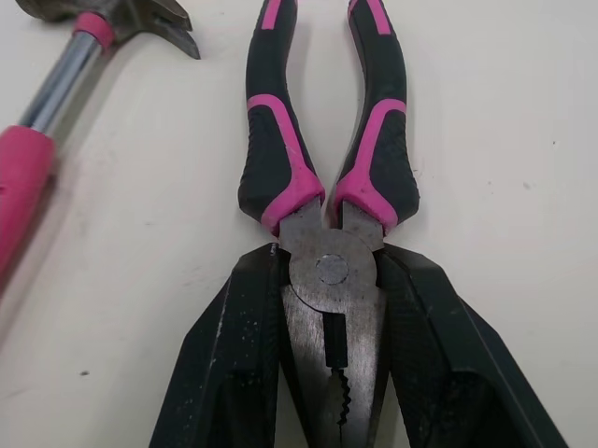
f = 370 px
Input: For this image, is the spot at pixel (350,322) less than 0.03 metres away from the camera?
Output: no
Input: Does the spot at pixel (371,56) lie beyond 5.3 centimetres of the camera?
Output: yes
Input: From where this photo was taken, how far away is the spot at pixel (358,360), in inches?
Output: Estimated at 3.1 inches.
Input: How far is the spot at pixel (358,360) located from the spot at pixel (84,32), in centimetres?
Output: It comes to 13.8 centimetres.
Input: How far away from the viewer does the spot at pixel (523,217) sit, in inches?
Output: 4.3 inches from the camera.
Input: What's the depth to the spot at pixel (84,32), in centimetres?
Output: It's about 12.5 centimetres away.
